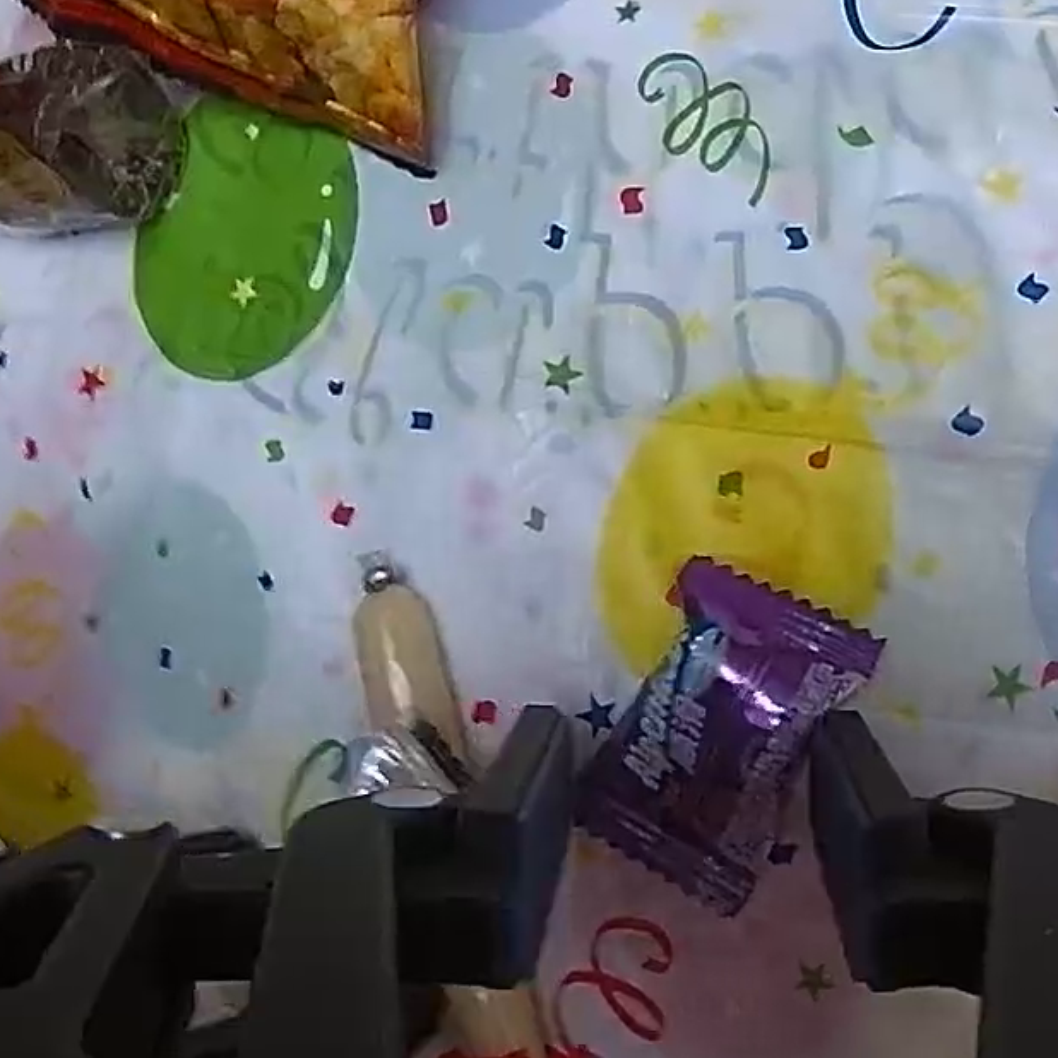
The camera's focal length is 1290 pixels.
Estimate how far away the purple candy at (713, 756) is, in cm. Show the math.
True size ≈ 4.3 cm
Edge pixels: (657, 875), (792, 592)
Apparent size = √((792 - 657)² + (875 - 592)²) = 314 px
Distance from the camera = focal length × true size / apparent size = 1290 × 4.3 / 314 = 17.7 cm
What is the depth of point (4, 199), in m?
0.189
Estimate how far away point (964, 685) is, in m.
0.164
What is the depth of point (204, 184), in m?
0.206
